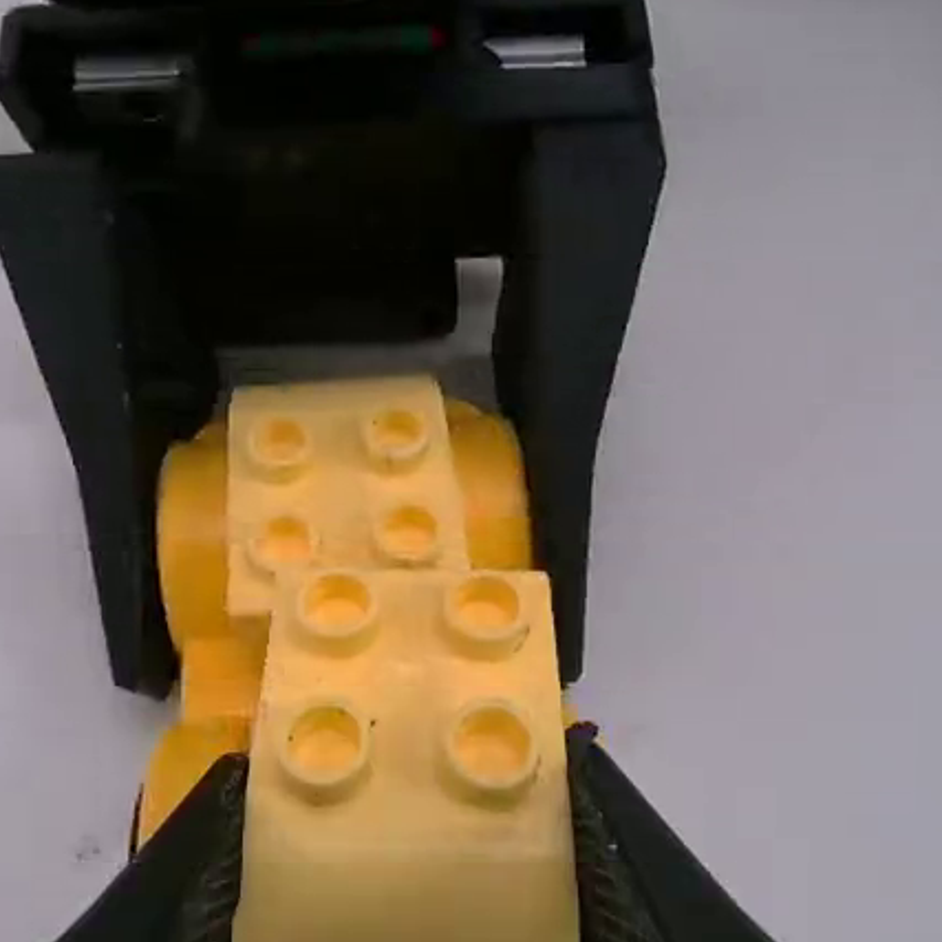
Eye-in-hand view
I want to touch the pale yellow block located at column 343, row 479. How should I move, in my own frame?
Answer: left: 0.9 centimeters, up: 2.1 centimeters and forward: 3.7 centimeters
